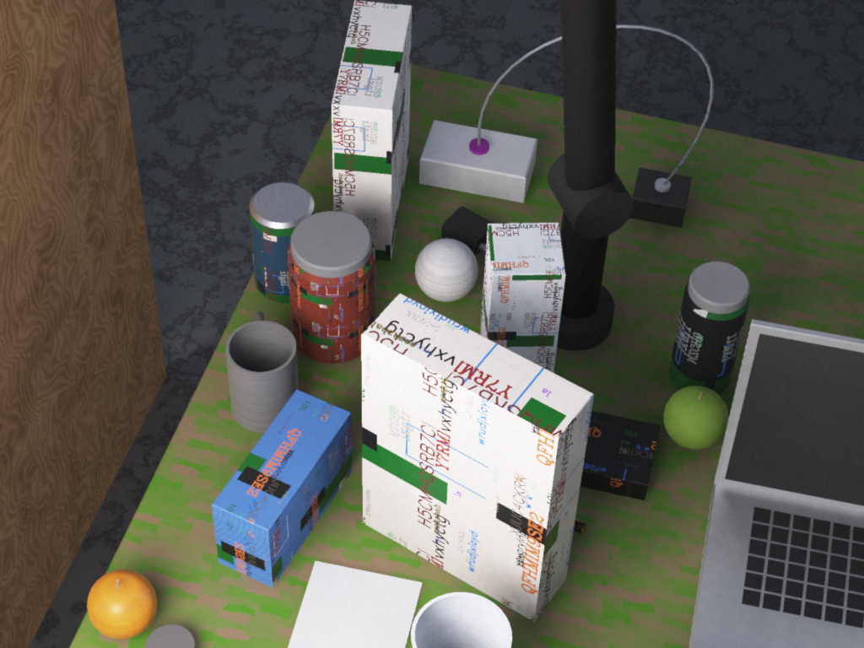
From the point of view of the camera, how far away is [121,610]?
62.06 inches

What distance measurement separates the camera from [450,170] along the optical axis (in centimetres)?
197.7

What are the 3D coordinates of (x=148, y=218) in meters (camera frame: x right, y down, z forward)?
(-0.477, -0.177, 3.001)

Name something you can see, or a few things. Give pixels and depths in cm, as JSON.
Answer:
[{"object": "box", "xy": [471, 454], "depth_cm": 151.5}]

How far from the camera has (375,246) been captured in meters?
1.912

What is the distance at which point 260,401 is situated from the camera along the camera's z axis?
1734 millimetres

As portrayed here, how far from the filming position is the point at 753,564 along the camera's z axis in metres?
1.670

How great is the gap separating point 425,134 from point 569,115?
452mm

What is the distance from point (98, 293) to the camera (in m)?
2.402

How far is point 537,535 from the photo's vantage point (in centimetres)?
153.7

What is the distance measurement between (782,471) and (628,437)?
0.152 metres

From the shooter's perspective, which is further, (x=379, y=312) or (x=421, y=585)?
(x=379, y=312)

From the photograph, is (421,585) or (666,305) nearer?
(421,585)

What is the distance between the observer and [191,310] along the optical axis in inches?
112.99

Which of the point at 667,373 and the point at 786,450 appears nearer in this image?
the point at 786,450

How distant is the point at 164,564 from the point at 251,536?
11.5 centimetres

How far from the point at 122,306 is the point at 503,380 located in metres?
1.159

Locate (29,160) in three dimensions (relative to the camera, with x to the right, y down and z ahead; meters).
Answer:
(-0.470, -0.191, 2.079)
